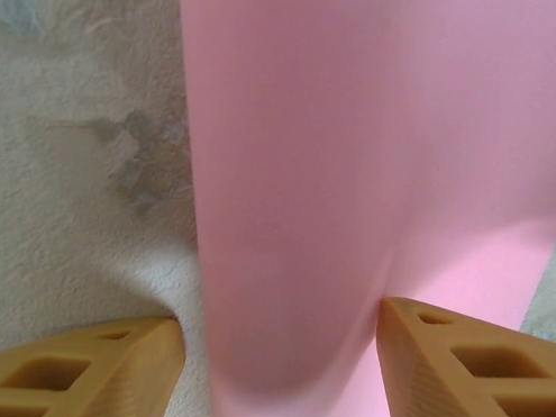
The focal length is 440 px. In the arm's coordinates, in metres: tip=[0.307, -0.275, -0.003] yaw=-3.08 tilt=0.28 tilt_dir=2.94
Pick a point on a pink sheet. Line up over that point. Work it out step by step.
Pink sheet: at (407, 60)
Spot straight below the gripper: (267, 318)
Error right in the image ≈ 0.022 m
Error up in the image ≈ 0.055 m
Image right, in the arm's axes = (cos(yaw), sin(yaw)) = (cos(-3.08), sin(-3.08)) = (-0.998, -0.062)
Image up, in the arm's axes = (-sin(yaw), cos(yaw)) = (0.062, -0.998)
Move = error right × image right + error up × image up = 0.022 × (-0.998, -0.062) + 0.055 × (0.062, -0.998) = (-0.019, -0.056) m
New position = tip + move = (0.307, -0.275) + (-0.019, -0.056) = (0.288, -0.331) m
Distance to move = √((-0.019)² + (-0.056)²) = 0.059 m
Already lined up (within 0.02 m)? 0.059 ≥ 0.02, so no
